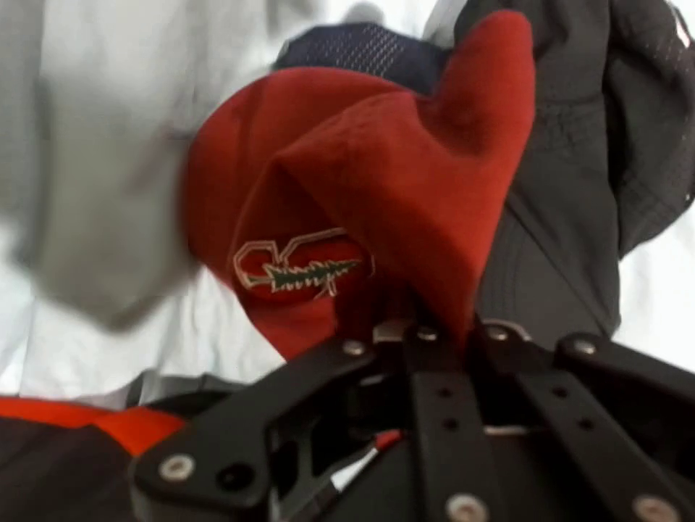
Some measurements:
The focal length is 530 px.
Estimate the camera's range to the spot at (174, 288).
Looks like 29.2 cm.
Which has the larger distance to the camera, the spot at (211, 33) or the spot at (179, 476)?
The spot at (211, 33) is the more distant one.
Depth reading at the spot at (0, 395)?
29.9 cm from the camera.
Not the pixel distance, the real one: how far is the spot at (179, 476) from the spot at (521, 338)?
I'd say 8.2 cm.
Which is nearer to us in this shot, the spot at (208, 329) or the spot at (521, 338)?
The nearer one is the spot at (521, 338).
